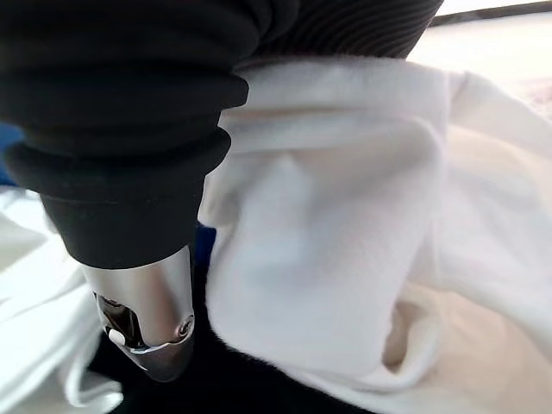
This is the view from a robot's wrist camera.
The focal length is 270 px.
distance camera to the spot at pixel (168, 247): 73 millimeters.
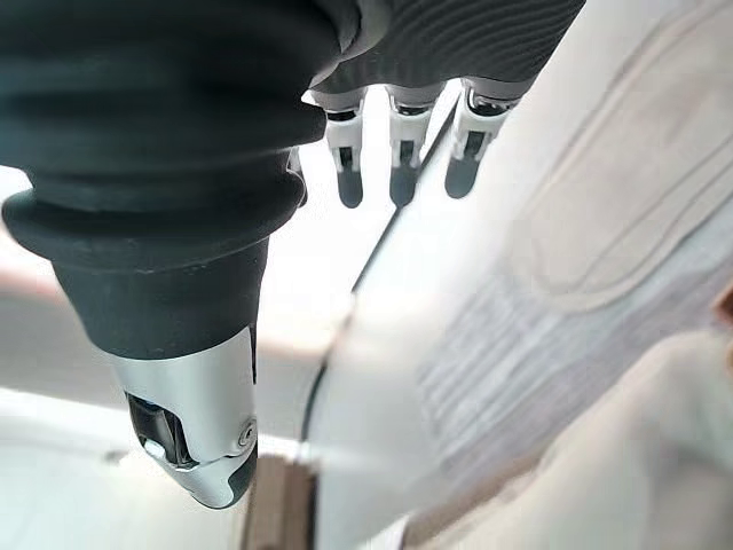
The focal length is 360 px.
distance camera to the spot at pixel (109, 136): 40 millimeters.
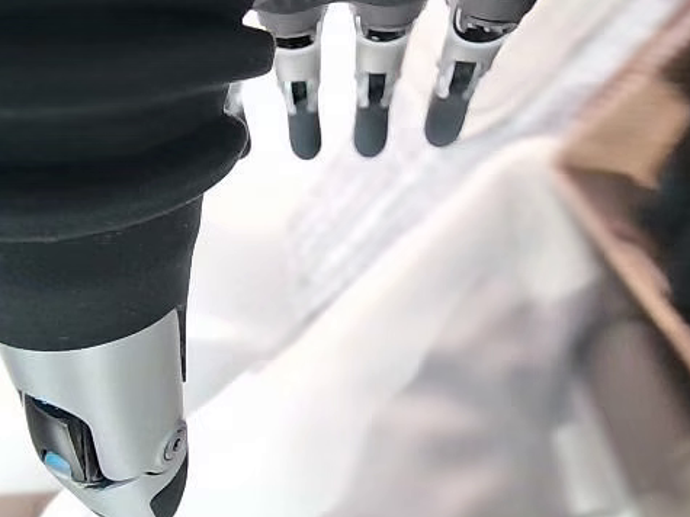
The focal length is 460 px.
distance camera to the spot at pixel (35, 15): 41 millimeters.
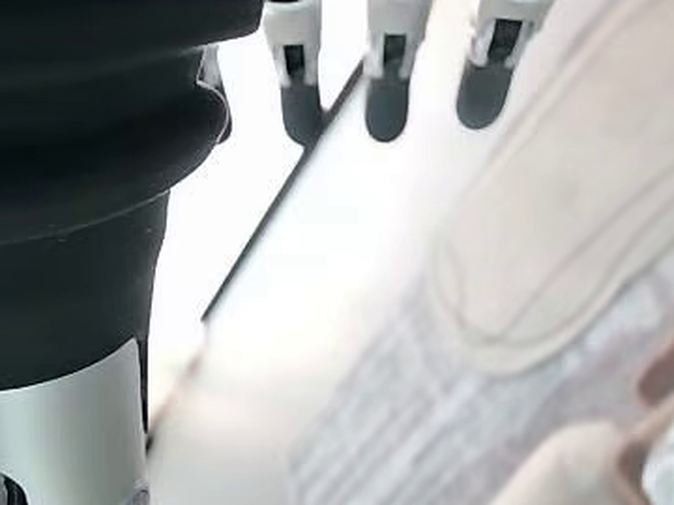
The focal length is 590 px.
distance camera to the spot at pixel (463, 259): 1112 millimeters.
